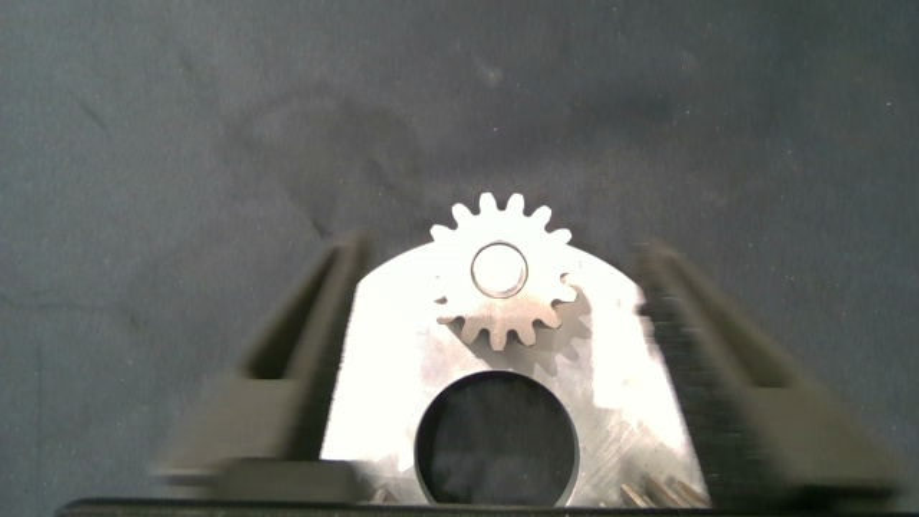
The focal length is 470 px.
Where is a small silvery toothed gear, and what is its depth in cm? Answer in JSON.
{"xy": [503, 287], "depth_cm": 13.5}
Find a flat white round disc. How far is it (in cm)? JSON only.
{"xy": [386, 345], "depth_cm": 14.2}
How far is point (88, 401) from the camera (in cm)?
15.2
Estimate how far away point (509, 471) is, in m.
0.148
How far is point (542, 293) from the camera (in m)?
0.135
